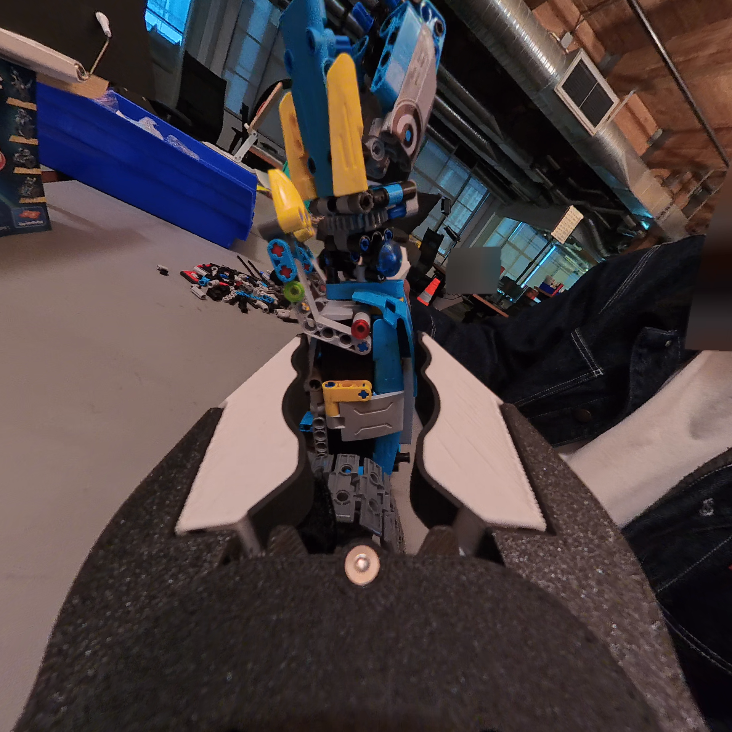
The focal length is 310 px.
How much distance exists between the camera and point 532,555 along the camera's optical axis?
0.186 feet

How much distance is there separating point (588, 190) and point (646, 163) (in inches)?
29.88

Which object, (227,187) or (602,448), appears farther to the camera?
(227,187)

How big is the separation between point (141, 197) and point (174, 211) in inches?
1.67

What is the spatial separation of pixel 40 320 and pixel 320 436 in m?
0.23

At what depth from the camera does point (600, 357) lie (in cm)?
38.7

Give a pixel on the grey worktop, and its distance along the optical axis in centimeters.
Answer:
(99, 376), 20.7 centimeters

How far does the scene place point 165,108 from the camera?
123.5cm

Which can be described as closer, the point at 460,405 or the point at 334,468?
the point at 460,405

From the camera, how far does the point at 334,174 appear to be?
10.7 cm

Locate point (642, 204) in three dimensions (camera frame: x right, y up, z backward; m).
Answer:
(3.524, 2.055, -3.918)

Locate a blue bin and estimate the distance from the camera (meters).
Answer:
(150, 158), 0.415 meters

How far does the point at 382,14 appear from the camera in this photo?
0.10m

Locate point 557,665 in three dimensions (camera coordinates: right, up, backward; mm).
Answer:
(26, -40, -41)

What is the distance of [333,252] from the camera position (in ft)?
0.43

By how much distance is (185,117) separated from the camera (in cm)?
128.3

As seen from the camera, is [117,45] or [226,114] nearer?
[117,45]

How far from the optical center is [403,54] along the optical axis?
101mm

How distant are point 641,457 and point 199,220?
0.65m
